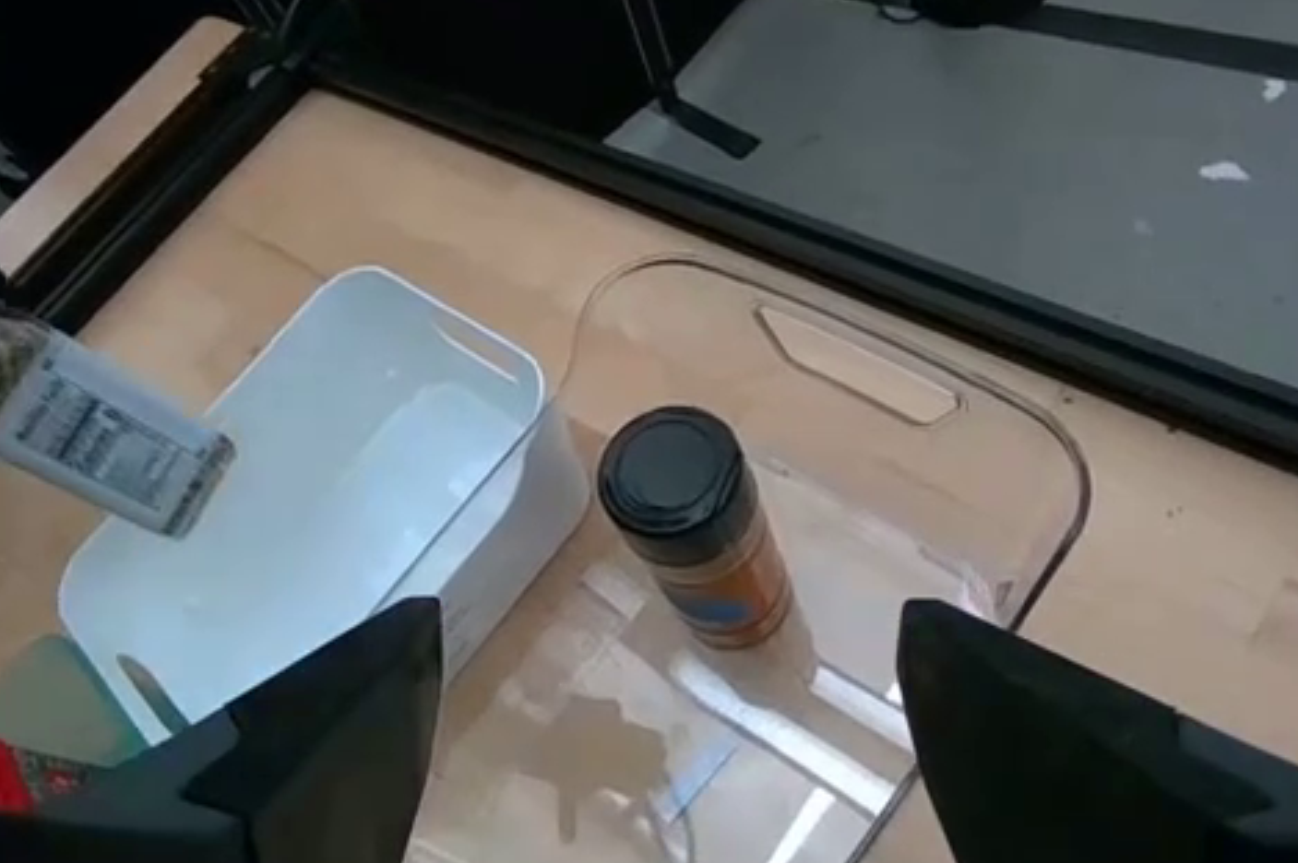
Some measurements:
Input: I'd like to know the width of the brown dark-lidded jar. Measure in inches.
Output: 1.6
